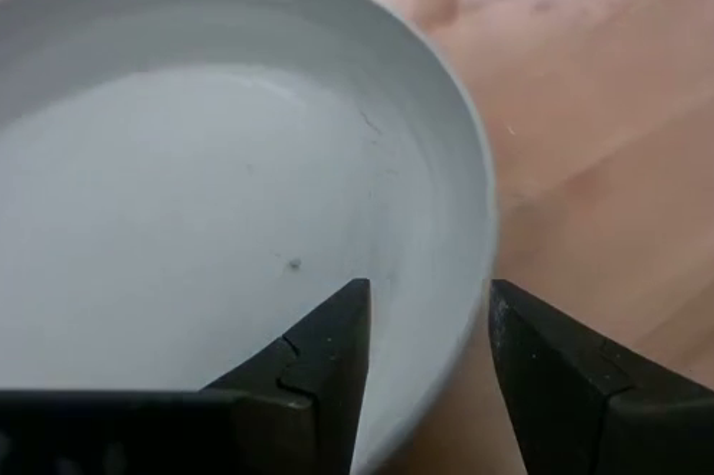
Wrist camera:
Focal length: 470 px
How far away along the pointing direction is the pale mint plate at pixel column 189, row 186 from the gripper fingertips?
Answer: 5.6 centimetres
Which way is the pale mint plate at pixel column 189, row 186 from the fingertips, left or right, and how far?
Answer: Left: 8.0 centimetres
